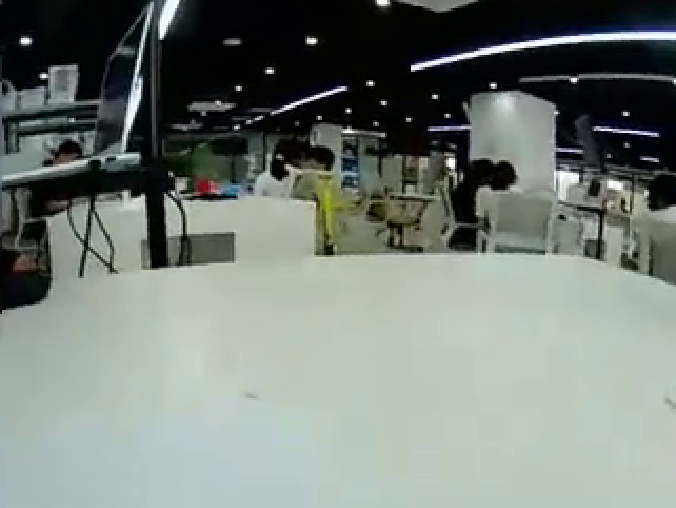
the spot at (304, 399) depth from viewpoint - 0.206 m.
nearer the camera, the spot at (260, 315) or the spot at (371, 5) - The spot at (260, 315).
distance camera to the monitor at (123, 87) - 0.607 m.
distance camera to the spot at (531, 369) - 0.257 m.
